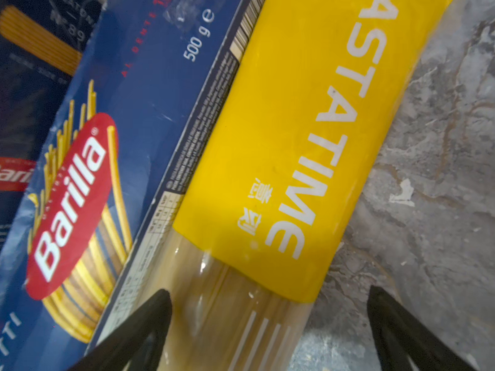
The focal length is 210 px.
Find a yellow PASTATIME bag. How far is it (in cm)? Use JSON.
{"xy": [329, 61], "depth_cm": 8.9}
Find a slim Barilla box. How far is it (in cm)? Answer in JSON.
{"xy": [137, 113], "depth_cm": 9.2}
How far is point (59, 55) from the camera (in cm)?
10.5
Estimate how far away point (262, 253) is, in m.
0.09
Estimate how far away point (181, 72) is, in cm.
9.2
